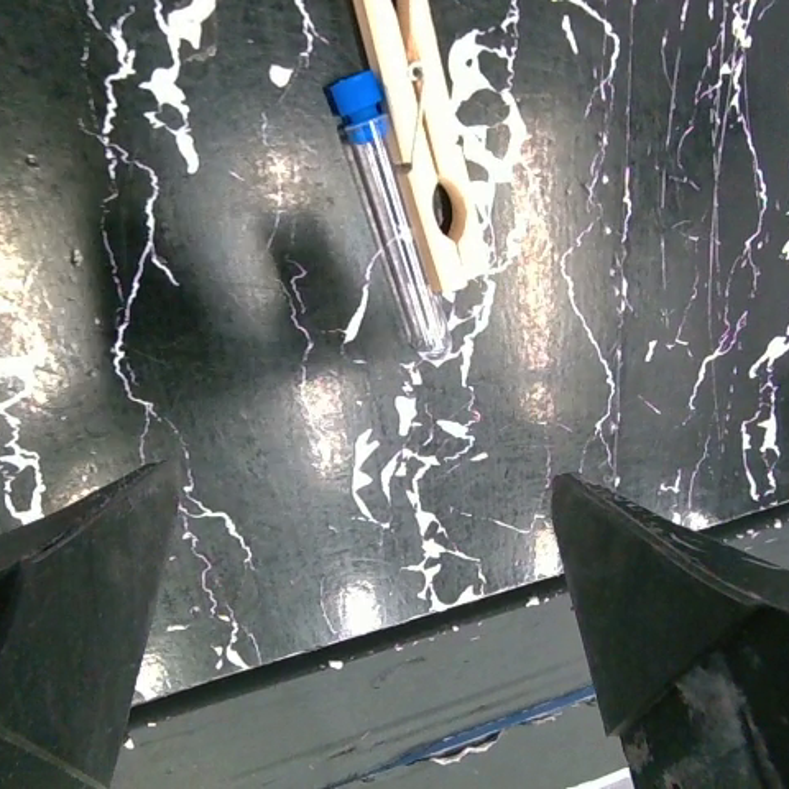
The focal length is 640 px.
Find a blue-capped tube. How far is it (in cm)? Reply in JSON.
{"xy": [357, 97], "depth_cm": 17.4}
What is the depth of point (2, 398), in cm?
18.2
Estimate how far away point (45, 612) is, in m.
0.09
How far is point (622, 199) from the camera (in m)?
0.22
